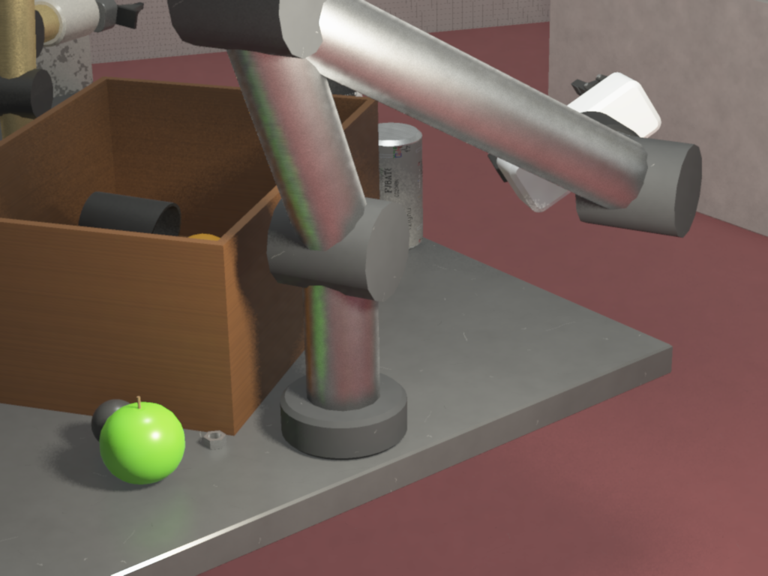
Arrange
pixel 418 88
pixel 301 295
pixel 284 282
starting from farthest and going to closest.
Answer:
pixel 301 295, pixel 284 282, pixel 418 88

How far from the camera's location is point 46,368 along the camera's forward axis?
4.764 feet

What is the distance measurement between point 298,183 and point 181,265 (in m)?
0.156

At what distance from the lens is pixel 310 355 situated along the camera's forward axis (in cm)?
137.8

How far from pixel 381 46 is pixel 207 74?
3.528 metres

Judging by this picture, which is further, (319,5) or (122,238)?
(122,238)

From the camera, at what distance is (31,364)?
4.776 ft

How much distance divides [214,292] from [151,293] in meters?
0.056

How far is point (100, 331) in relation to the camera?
4.661 ft

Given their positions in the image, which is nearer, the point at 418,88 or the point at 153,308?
the point at 418,88

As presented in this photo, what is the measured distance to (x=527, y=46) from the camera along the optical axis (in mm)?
4883

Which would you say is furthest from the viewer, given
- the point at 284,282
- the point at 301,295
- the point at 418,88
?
the point at 301,295

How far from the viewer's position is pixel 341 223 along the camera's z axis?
130.2cm

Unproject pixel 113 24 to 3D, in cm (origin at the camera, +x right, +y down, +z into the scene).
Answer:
(-31.1, -30.3, 197.9)

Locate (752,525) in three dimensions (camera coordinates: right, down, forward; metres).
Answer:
(0.540, 0.348, 2.518)

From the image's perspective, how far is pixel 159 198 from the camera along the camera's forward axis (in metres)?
1.813

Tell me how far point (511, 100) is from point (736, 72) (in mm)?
2282

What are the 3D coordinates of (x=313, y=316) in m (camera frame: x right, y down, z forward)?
(-0.055, 0.022, 1.359)

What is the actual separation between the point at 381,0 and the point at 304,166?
3.784 m

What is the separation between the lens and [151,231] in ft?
5.117

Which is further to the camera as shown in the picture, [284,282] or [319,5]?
[284,282]

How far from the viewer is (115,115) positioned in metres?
1.790

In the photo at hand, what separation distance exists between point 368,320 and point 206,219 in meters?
0.487
